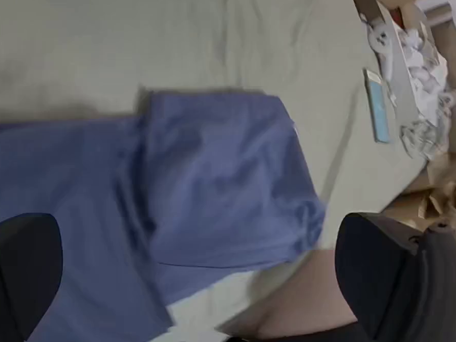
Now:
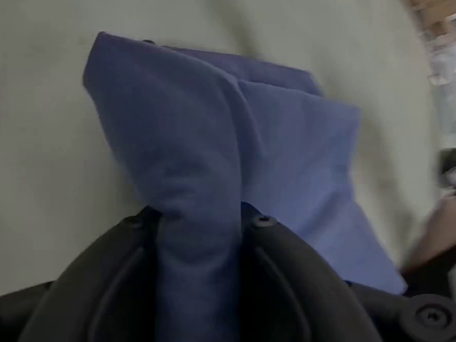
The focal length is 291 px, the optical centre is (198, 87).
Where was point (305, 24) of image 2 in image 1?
[29, 7]
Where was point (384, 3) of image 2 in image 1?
out of view
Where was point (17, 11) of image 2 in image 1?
out of view
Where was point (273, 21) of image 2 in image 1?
out of view
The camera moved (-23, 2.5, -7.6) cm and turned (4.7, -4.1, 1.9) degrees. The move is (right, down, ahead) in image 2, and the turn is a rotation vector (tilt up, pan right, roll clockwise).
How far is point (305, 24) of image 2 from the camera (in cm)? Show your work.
Match in image 1: (29, 7)
Lens distortion: too large to triangulate
Depth by eye ≈ 28.6 cm
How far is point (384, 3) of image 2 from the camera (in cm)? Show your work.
Match in image 1: out of view, so can't triangulate
Depth by eye ≈ 52.7 cm
